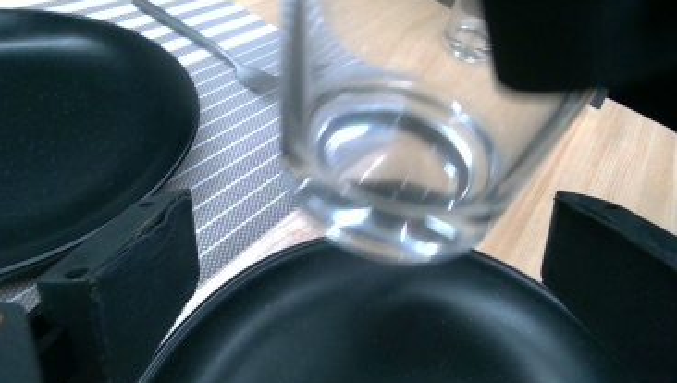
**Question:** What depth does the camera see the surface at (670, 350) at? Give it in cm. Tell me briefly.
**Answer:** 6.5 cm or so.

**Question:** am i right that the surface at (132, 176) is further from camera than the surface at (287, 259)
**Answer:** Yes.

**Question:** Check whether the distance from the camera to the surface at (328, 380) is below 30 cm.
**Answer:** Yes.

